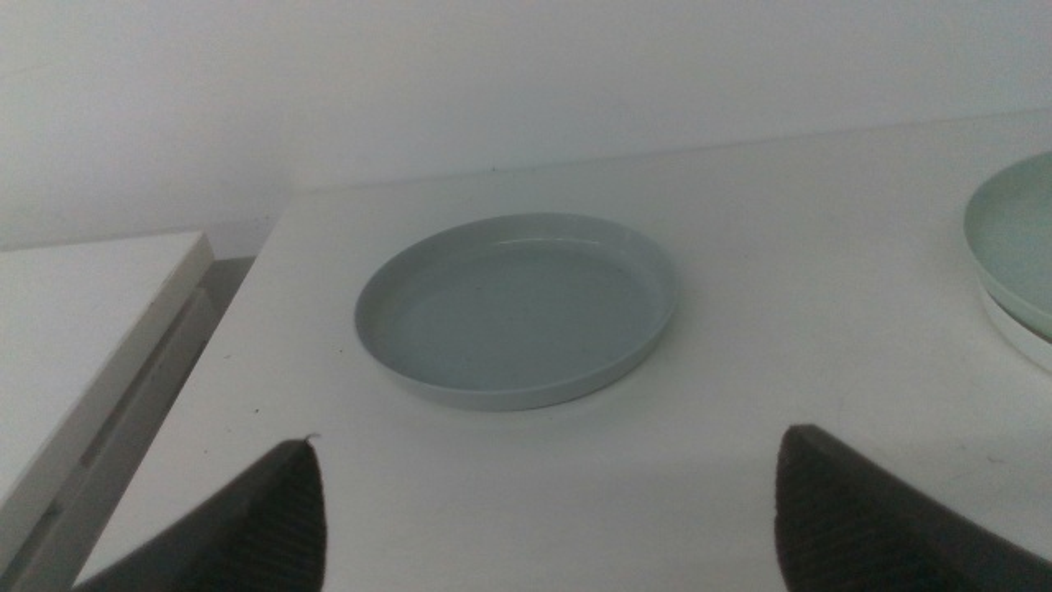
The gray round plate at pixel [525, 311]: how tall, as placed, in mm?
Around 17 mm

